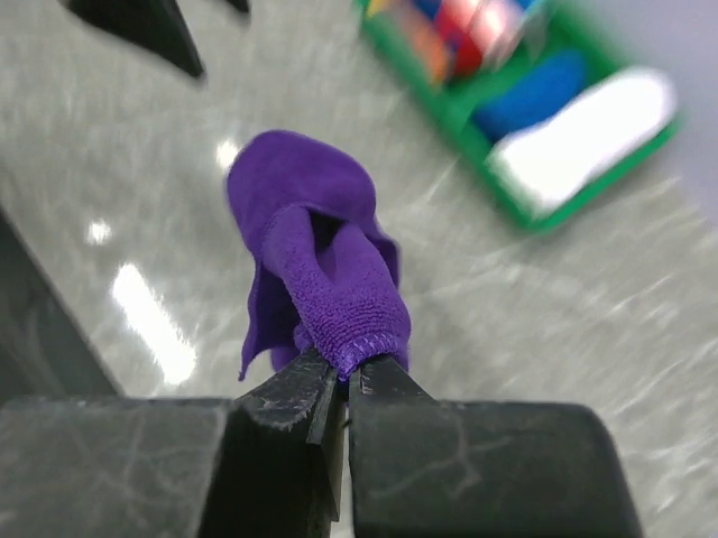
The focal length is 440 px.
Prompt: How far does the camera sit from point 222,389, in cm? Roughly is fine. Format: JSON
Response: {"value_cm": 47}

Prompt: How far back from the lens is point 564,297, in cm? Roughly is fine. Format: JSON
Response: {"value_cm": 53}

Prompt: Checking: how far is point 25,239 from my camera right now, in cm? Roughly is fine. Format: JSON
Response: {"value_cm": 48}

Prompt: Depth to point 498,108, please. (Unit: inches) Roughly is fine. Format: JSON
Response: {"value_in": 20}

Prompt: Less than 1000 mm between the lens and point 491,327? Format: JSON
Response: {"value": true}

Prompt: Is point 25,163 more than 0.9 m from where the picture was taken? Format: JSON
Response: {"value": false}

